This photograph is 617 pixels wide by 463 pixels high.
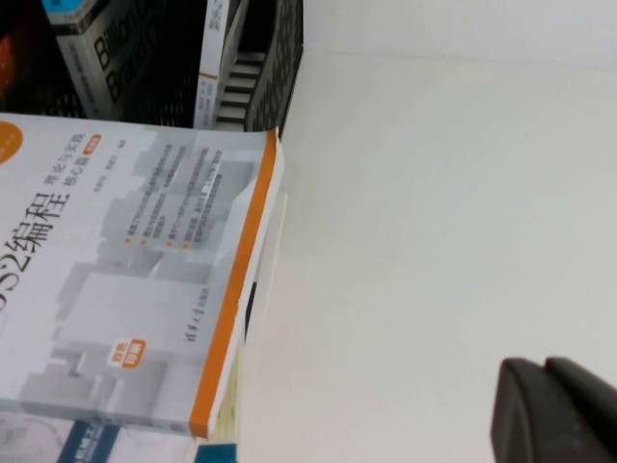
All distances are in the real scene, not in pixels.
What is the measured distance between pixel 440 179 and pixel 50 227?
293mm

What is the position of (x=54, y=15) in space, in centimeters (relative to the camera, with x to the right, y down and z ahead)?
(-16.4, -14.9, 38.4)

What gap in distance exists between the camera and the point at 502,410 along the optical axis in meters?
0.114

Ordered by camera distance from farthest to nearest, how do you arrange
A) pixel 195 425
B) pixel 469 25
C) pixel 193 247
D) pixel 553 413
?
pixel 469 25
pixel 193 247
pixel 195 425
pixel 553 413

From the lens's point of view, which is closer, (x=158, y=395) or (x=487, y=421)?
(x=158, y=395)

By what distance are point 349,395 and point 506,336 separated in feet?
0.369

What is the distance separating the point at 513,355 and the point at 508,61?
32.3 cm

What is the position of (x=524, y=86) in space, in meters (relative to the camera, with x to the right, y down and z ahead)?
(0.203, -0.146, 0.546)

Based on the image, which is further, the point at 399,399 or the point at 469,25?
the point at 469,25

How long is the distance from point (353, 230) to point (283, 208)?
57 millimetres

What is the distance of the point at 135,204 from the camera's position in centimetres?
33.1

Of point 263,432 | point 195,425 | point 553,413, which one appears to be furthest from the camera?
point 263,432

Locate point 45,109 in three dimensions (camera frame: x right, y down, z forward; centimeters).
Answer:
(-18.8, -9.7, 42.6)

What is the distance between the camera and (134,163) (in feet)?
1.161

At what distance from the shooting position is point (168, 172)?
1.134ft

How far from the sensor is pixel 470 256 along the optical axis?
1.396ft

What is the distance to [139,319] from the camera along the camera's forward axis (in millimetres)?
278

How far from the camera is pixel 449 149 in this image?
0.495 meters

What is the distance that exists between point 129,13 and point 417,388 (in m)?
0.351

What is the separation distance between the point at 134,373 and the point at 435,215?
27.1 centimetres

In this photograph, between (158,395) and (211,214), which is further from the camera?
(211,214)

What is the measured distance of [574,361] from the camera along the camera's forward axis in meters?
0.374

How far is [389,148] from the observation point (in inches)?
19.55
